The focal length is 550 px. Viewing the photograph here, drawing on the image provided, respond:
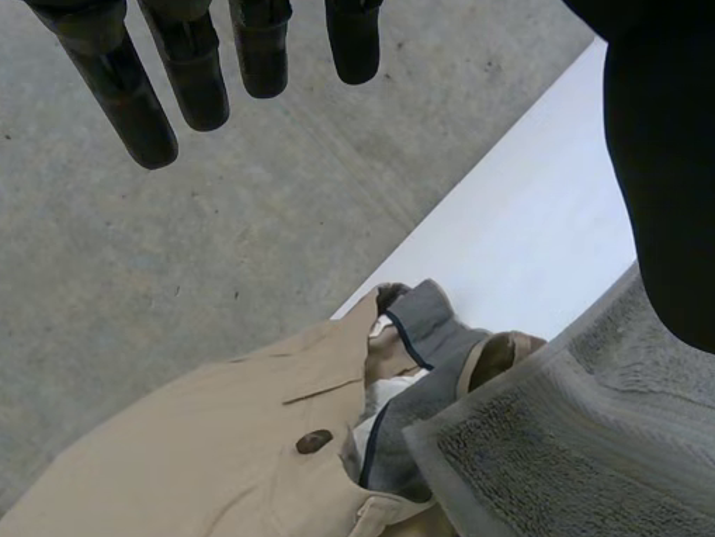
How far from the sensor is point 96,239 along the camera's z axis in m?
0.593

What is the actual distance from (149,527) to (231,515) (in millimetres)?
58

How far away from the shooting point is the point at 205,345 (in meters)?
0.638

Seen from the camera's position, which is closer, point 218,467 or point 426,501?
point 426,501

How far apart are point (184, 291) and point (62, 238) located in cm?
13.5

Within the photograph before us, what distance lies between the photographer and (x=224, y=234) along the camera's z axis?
0.629m

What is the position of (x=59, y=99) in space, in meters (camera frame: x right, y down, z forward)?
(-0.302, -0.171, 0.570)

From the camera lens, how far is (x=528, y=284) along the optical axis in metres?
0.385

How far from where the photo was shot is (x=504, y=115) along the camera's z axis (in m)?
0.708

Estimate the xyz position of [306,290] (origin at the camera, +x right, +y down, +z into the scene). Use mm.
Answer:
(-60, 27, 663)

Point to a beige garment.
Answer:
[174,498]

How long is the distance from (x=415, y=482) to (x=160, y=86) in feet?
1.680

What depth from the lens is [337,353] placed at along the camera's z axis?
38.2 centimetres

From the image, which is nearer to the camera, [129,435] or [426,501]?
[426,501]

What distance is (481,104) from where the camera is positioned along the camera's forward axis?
0.698 meters

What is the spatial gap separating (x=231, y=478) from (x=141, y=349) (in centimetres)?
39.0

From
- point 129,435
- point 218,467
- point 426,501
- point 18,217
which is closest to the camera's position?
point 426,501

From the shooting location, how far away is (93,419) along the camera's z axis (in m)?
0.612
